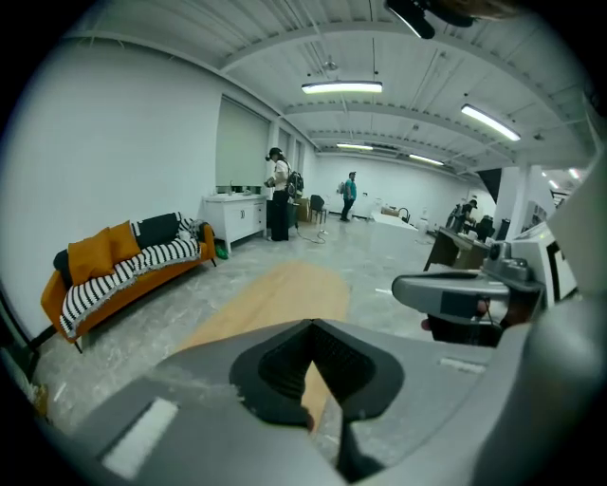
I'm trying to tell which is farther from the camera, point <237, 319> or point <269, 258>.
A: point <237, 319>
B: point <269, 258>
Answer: B
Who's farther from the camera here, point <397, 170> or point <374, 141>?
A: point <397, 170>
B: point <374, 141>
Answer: A
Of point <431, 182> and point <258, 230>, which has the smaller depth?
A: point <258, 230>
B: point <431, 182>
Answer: A
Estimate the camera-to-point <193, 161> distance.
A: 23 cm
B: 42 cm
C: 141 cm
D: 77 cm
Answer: C
